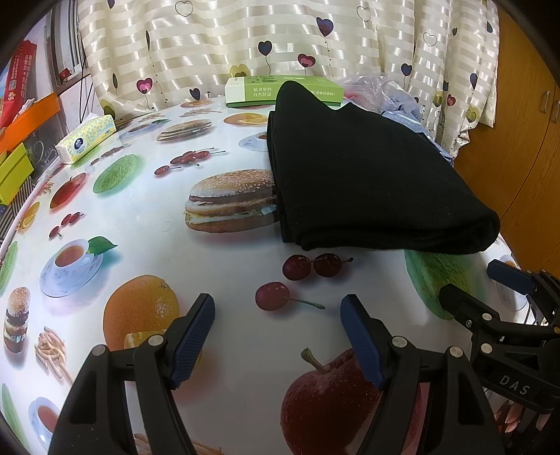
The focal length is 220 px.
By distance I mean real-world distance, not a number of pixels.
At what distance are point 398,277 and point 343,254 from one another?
4.3cm

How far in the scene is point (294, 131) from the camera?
156 mm

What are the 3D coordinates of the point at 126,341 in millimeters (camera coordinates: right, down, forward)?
(-93, 62, 99)

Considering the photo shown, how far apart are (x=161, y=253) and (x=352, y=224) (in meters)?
0.129

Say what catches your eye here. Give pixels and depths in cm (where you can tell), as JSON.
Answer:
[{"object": "black pants", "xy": [368, 172], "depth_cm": 12.8}, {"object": "tissue pack", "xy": [86, 138]}, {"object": "food-print tablecloth", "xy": [140, 228], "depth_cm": 15.8}, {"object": "green box", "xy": [277, 89]}]

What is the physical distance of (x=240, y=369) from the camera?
0.321 ft

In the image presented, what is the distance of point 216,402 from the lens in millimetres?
86

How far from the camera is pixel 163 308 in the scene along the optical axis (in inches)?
4.55

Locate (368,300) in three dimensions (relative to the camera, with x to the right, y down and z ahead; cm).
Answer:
(5.7, 3.7, 12.2)

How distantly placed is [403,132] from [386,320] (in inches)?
8.40

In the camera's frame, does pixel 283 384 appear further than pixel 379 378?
Yes

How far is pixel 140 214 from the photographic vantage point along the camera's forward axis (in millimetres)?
169

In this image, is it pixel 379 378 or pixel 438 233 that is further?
pixel 438 233

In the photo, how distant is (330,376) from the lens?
3.72 inches

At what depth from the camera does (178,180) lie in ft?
0.654

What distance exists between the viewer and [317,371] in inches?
3.82

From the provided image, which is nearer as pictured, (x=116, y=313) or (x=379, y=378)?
(x=379, y=378)

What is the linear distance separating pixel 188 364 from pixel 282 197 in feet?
0.324
